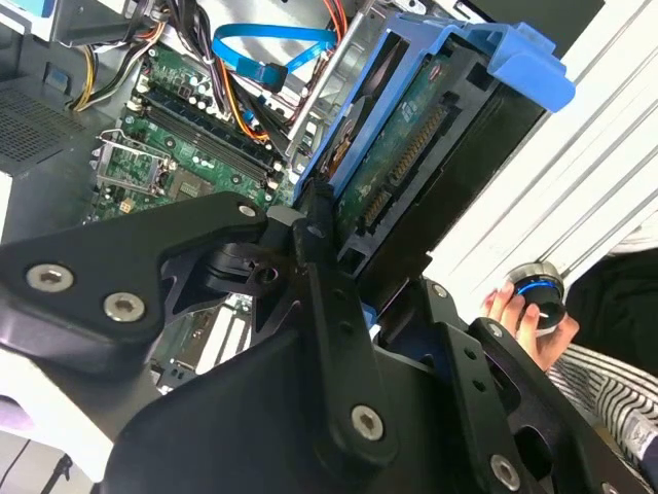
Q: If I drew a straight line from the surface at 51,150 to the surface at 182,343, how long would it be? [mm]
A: 225 mm
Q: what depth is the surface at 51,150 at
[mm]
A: 329 mm
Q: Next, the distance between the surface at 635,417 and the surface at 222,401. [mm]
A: 815 mm
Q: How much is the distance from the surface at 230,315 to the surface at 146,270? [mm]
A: 461 mm
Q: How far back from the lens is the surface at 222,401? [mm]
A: 64 mm
